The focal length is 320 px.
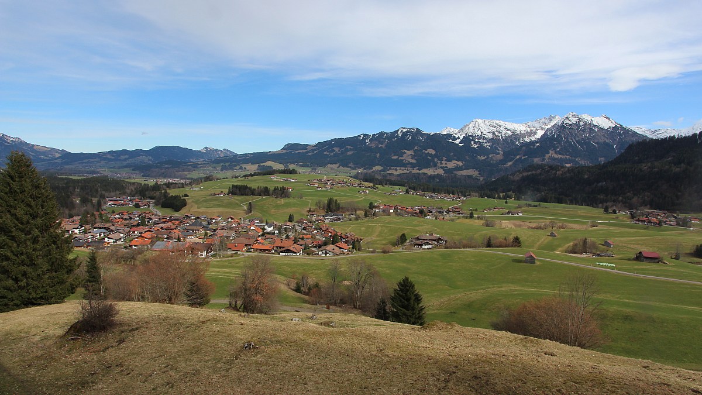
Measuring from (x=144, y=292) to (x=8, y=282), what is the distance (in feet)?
47.7

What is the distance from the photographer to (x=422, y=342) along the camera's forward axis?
17.8 metres

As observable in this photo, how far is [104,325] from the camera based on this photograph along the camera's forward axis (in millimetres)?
16766

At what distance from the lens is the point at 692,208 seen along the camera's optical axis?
63.2 meters

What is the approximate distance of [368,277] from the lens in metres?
53.2

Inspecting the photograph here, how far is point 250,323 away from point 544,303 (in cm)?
3055

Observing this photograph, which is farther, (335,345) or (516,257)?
(516,257)

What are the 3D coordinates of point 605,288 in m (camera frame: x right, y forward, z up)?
(42.68, 53.56, -15.23)

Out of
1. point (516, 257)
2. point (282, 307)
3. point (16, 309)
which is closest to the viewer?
point (16, 309)

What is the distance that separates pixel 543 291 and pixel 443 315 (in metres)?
19.7

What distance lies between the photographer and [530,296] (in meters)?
48.2

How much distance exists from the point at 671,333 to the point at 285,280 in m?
55.0

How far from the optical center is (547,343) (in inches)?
798

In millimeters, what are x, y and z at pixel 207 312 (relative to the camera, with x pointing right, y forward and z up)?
(-10831, 24156, -8683)

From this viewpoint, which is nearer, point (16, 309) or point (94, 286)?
point (16, 309)

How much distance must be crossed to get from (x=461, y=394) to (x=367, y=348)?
18.9ft

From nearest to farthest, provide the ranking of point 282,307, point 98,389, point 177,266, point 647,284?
1. point 98,389
2. point 177,266
3. point 282,307
4. point 647,284

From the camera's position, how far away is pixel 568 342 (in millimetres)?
25766

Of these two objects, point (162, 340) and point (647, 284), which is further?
point (647, 284)

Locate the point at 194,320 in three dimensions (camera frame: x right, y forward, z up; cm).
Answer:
(-950, 1936, -749)

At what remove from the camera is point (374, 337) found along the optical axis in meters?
18.3

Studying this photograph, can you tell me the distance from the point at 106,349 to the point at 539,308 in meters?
35.7

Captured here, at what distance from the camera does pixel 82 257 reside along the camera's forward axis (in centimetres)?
6519
